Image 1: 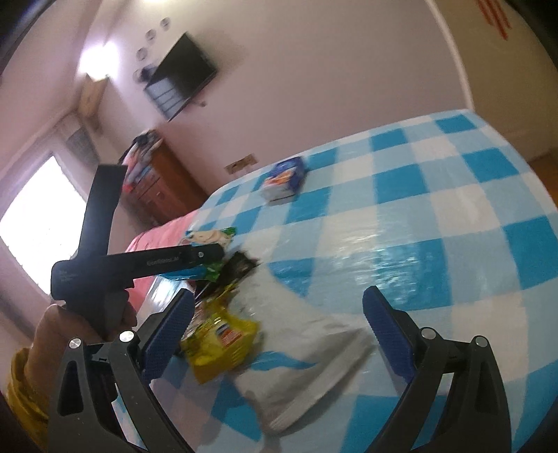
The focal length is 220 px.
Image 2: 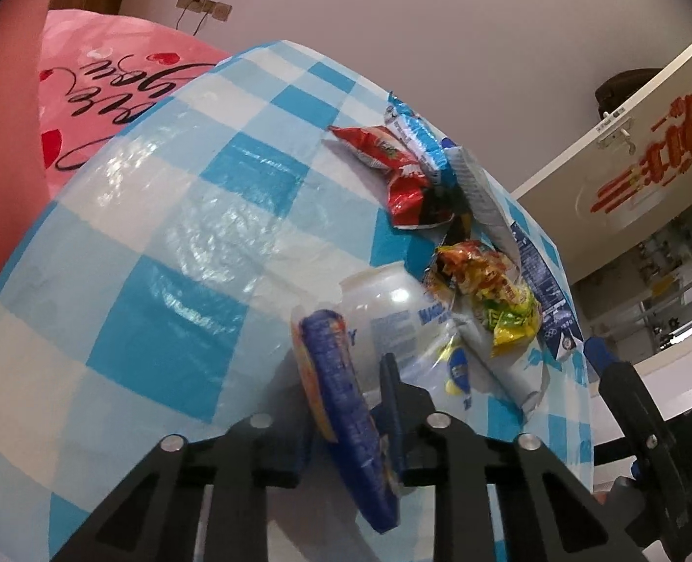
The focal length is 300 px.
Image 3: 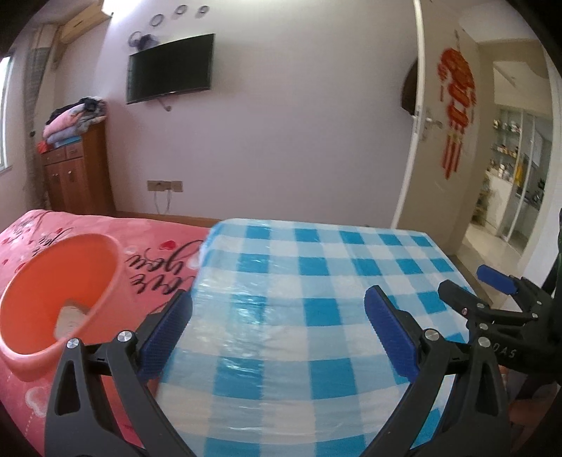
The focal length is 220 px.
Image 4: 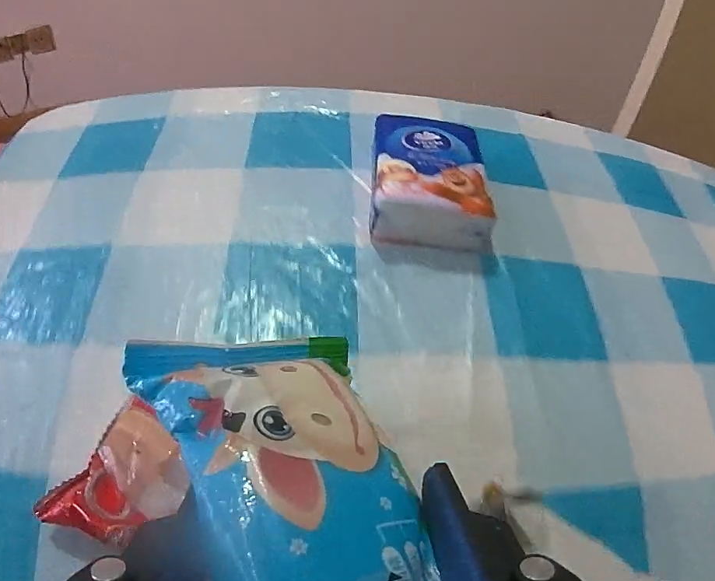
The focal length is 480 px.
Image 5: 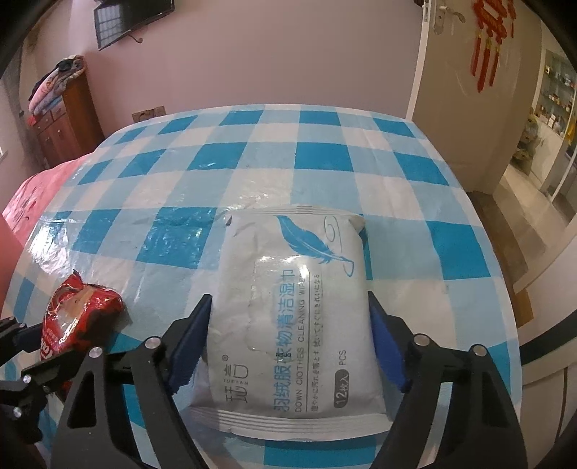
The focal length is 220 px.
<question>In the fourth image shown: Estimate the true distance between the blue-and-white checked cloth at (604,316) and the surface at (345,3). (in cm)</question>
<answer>Around 114.6 centimeters</answer>
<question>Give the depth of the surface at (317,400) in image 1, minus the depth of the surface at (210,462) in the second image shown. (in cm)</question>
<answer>3.7 centimeters</answer>
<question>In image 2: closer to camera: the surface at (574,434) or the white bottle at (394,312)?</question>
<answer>The white bottle at (394,312)</answer>
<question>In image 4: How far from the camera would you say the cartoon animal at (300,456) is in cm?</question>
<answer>Around 9.3 centimeters</answer>
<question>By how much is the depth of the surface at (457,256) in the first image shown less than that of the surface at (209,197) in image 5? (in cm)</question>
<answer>6.3 centimeters</answer>
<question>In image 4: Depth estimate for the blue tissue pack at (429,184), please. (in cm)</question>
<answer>Around 20.3 centimeters</answer>
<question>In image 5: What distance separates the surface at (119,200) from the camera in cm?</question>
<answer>Around 18.2 centimeters</answer>
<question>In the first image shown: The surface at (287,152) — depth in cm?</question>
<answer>Around 148.9 centimeters</answer>
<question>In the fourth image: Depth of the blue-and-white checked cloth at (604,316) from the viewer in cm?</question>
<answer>Around 20.4 centimeters</answer>
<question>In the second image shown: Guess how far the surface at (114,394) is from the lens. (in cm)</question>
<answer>Around 8.1 centimeters</answer>
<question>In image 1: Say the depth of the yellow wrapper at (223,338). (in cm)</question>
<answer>Around 12.9 centimeters</answer>
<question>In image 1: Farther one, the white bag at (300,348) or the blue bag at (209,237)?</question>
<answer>The blue bag</answer>
